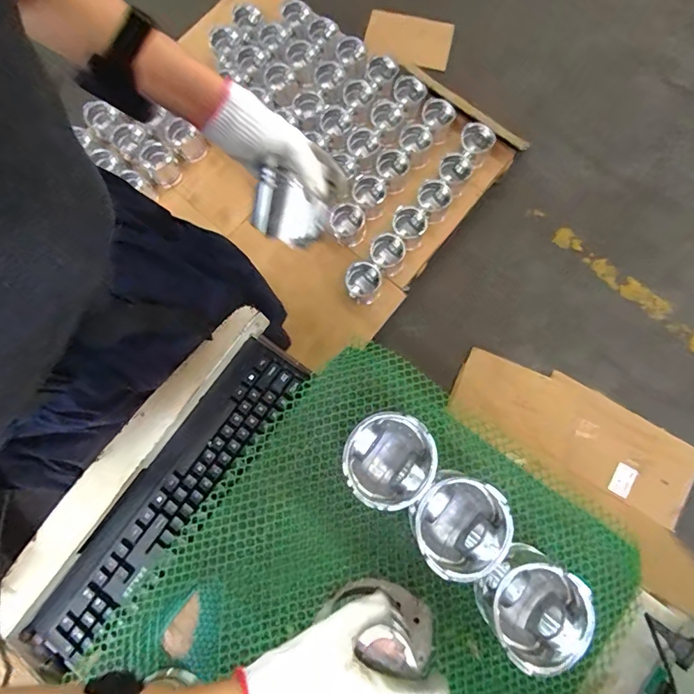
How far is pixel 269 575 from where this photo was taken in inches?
20.19

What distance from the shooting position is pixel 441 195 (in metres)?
1.223

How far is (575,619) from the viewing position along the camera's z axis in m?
0.441

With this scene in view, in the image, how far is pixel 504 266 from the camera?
146.2 centimetres

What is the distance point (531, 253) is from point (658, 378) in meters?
0.520

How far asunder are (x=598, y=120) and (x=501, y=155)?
1.195ft

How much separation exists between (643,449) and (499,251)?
71.4 centimetres

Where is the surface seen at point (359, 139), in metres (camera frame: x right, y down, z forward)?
(0.038, -0.588, 1.263)

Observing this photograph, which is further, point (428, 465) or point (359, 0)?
point (359, 0)

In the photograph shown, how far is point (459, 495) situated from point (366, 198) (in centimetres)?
93.6

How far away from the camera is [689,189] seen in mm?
1359

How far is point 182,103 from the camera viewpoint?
0.425m

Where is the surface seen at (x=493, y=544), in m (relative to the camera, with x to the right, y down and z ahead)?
(0.141, 0.188, 0.443)

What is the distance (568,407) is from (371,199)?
827 mm

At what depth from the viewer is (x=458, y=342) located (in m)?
1.467

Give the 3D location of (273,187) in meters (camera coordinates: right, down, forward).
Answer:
(-0.078, -0.171, 0.482)

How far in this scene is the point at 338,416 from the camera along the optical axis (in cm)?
53.4

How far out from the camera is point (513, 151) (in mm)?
1265

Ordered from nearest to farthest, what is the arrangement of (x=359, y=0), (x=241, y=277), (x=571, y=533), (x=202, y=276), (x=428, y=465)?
1. (x=428, y=465)
2. (x=571, y=533)
3. (x=202, y=276)
4. (x=241, y=277)
5. (x=359, y=0)

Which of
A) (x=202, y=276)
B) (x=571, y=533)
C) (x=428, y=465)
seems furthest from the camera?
(x=202, y=276)

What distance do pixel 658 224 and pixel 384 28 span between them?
1123 millimetres

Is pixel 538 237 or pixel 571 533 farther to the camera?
pixel 538 237
